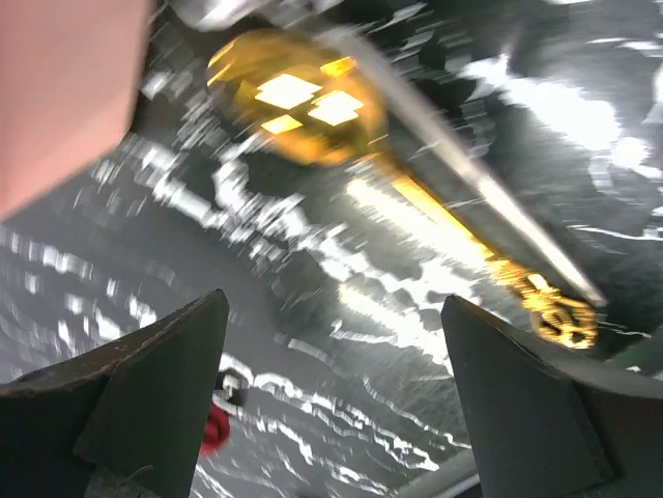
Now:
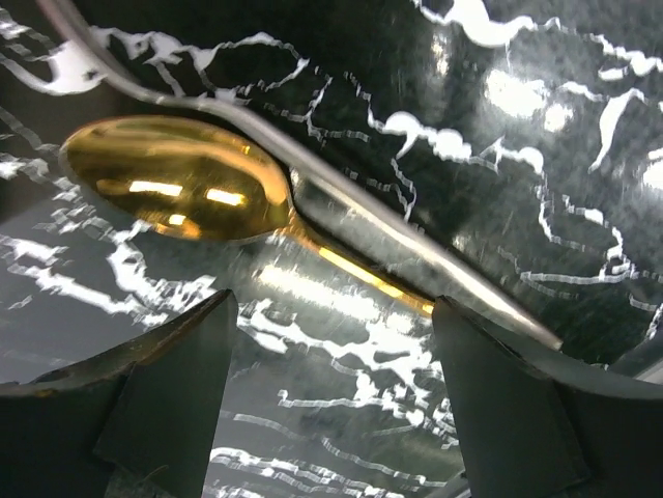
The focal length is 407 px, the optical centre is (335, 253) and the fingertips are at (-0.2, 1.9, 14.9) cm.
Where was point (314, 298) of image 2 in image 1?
[385, 227]
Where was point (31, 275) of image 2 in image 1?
[150, 186]
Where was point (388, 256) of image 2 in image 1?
[456, 194]
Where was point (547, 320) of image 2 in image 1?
[593, 275]
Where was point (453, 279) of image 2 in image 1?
[512, 224]
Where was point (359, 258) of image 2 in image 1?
[431, 193]
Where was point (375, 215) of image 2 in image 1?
[451, 151]
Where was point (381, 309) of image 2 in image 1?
[441, 247]
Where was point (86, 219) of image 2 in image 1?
[207, 133]
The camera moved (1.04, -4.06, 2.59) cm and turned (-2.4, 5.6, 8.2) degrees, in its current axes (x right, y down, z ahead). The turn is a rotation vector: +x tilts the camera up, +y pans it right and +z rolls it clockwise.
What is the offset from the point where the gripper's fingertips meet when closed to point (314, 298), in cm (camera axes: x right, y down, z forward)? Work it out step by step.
Same point in image 1: (385, 227)
Lens distortion: small
With the camera's turn undone = (385, 227) rotated by (2.4, -5.6, -8.2) degrees = (340, 206)
Shift in y = 206 - 298 = -92 px
Pixels from centre = 206 - 253 = -47 px
Depth = (focal length * move down - pixels from centre * move ahead) / shift = (407 * (-4.06) - (-47) * 2.59) / (-92) = (-1652.42 - (-121.73)) / (-92) = -1530.69 / (-92) = 16.6 cm
Right of the camera = (x - centre x) * depth / focal length = (314 - 335) * 16.6 / 407 = -0.9 cm
Down from the camera = (y - centre y) * depth / focal length = (298 - 253) * 16.6 / 407 = 1.8 cm
Offset = (right, down, depth) - fingertips = (-0.9, 1.8, 16.6) - (-0.2, 1.9, 14.9) = (-0.7, -0.1, 1.7) cm
Between the fingers? maybe
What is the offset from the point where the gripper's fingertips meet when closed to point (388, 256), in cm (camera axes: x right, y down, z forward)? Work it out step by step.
Same point in image 1: (456, 194)
Lens distortion: small
With the camera's turn undone = (456, 194) rotated by (2.4, -5.6, -8.2) degrees = (404, 164)
Shift in y = 164 - 256 = -92 px
Pixels from centre = 164 - 253 = -89 px
Depth = (focal length * move down - pixels from centre * move ahead) / shift = (407 * (-4.06) - (-89) * 2.59) / (-92) = (-1652.42 - (-230.51)) / (-92) = -1421.91 / (-92) = 15.5 cm
Right of the camera = (x - centre x) * depth / focal length = (388 - 335) * 15.5 / 407 = 2.0 cm
Down from the camera = (y - centre y) * depth / focal length = (256 - 253) * 15.5 / 407 = 0.1 cm
Offset = (right, down, depth) - fingertips = (2.0, 0.1, 15.5) - (-0.2, 1.9, 14.9) = (2.2, -1.8, 0.6) cm
Between the fingers? no
